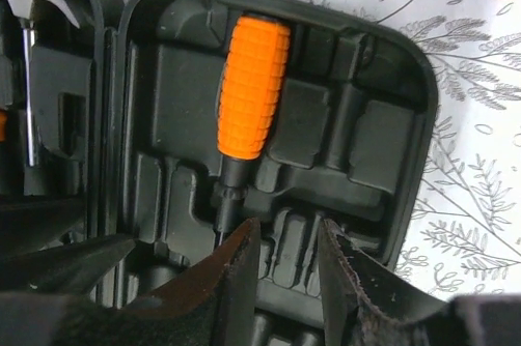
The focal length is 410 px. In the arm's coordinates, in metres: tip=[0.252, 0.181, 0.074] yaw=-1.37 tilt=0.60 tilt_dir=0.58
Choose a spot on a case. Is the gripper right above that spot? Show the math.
Case: at (126, 90)
Spot straight below the gripper: (316, 179)
Error right in the image ~ -0.092 m
Error up in the image ~ 0.043 m
Image right, in the arm's axes = (cos(yaw), sin(yaw)) = (cos(-1.37), sin(-1.37)) = (0.199, -0.980)
Image up, in the arm's axes = (-sin(yaw), cos(yaw)) = (0.980, 0.199)
Move = error right * image right + error up * image up = -0.092 * (0.199, -0.980) + 0.043 * (0.980, 0.199) = (0.024, 0.099) m
New position = tip + move = (0.252, 0.181) + (0.024, 0.099) = (0.276, 0.280) m
Distance to move = sqrt(0.024**2 + 0.099**2) = 0.102 m
Lined up (within 0.02 m)? 0.102 >= 0.02, so no
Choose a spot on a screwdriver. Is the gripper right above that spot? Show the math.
Screwdriver: at (259, 40)
Spot straight below the gripper: (316, 179)
Error right in the image ~ -0.019 m
Error up in the image ~ 0.065 m
Image right, in the arm's axes = (cos(yaw), sin(yaw)) = (cos(-1.37), sin(-1.37)) = (0.199, -0.980)
Image up, in the arm's axes = (-sin(yaw), cos(yaw)) = (0.980, 0.199)
Move = error right * image right + error up * image up = -0.019 * (0.199, -0.980) + 0.065 * (0.980, 0.199) = (0.060, 0.032) m
New position = tip + move = (0.252, 0.181) + (0.060, 0.032) = (0.312, 0.213) m
Distance to move = sqrt(0.060**2 + 0.032**2) = 0.068 m
Lined up (within 0.02 m)? 0.068 >= 0.02, so no
